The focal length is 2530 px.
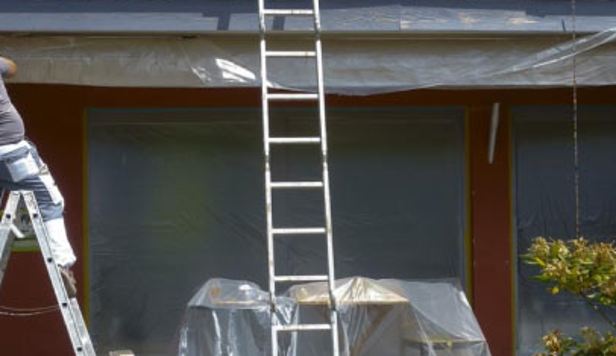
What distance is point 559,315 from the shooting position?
63.3ft

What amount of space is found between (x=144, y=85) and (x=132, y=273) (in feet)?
9.43

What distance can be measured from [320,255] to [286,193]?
0.54m

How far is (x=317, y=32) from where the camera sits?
14.7m

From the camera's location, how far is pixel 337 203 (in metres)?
19.0

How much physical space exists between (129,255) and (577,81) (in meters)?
4.08

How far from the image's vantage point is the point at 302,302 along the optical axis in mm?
15502

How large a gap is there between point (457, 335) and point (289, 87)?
1.93 m

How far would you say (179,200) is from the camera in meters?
18.8

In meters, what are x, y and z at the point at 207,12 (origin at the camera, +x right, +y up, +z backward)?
(-0.61, 1.00, -15.35)

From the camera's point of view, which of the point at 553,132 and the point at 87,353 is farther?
the point at 553,132

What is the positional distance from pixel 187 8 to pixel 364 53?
50.9 inches

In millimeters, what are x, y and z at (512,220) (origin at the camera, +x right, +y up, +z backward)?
(1539, -321, -19089)

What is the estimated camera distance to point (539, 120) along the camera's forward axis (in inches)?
762

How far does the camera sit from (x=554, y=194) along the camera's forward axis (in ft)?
63.5

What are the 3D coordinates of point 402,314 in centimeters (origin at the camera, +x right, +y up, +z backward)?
(61, -87, -1619)

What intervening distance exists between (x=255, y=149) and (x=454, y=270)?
1775 millimetres

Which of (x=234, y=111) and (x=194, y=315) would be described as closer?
(x=194, y=315)

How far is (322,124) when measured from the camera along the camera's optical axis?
1416cm

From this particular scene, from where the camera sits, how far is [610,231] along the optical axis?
1954 centimetres

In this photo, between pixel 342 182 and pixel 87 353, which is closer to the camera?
pixel 87 353
